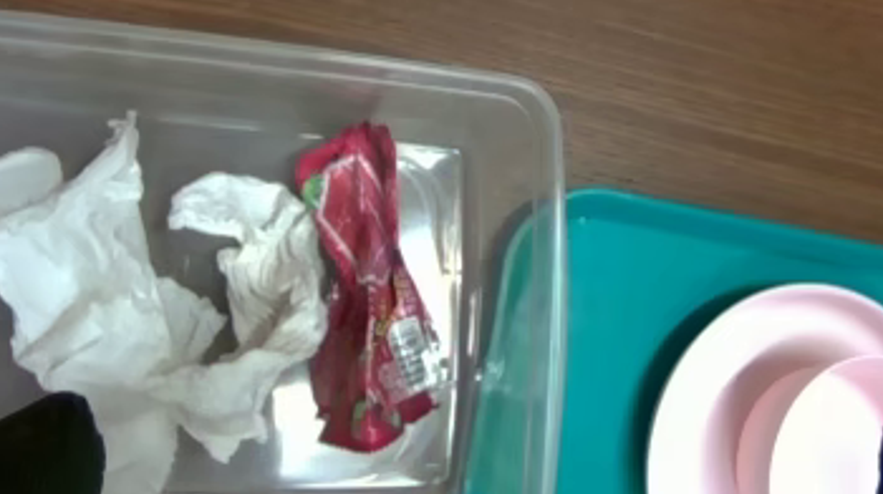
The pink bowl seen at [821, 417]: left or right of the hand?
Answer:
right
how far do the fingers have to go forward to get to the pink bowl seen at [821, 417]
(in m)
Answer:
0.222
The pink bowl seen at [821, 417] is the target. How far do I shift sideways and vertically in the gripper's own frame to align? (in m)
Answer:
right by 0.155 / down by 0.212
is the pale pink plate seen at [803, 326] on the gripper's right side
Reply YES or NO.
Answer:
YES
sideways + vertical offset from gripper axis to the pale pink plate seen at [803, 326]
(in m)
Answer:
right by 0.162 / down by 0.199
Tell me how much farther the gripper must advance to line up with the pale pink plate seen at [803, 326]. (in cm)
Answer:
27.4
